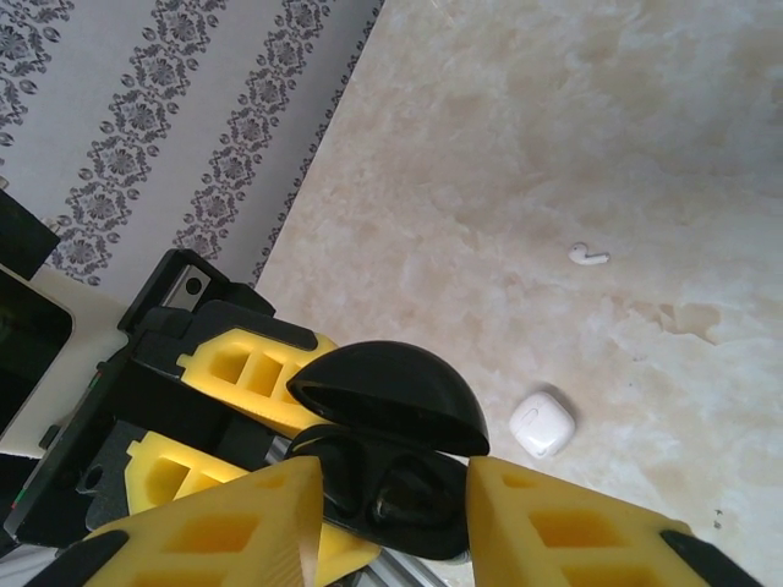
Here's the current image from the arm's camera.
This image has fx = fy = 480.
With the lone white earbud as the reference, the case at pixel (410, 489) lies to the left in the picture.
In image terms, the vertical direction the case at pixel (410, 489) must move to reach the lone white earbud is up.
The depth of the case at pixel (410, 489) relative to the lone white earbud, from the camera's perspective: closer.
